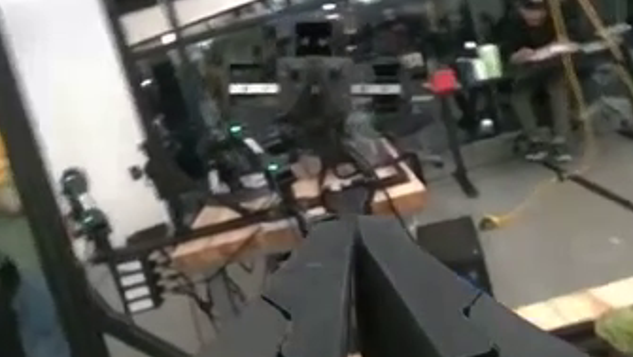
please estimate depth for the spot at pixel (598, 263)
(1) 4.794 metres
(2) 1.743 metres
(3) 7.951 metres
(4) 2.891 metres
4
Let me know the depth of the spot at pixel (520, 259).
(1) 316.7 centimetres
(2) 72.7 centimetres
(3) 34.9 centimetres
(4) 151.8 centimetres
1
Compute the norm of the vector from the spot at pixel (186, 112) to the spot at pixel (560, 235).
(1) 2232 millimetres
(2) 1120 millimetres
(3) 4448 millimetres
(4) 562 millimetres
1
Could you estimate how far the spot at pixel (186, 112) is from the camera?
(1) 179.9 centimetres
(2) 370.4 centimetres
2
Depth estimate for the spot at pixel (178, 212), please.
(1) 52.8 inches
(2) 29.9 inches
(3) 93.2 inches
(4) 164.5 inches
3
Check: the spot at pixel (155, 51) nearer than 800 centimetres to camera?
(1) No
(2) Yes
2
